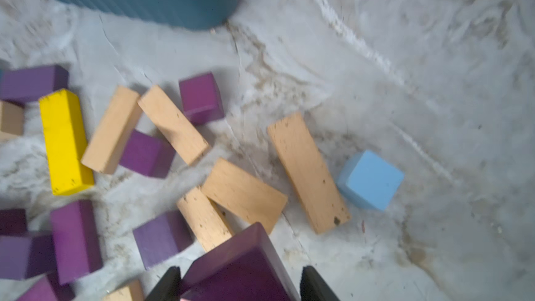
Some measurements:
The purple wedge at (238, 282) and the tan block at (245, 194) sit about 7.4 cm from each other.
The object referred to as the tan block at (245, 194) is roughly 5.9 cm long.
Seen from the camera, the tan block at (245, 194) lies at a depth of 15.2 cm.
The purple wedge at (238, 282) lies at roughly 8.1 cm from the camera.
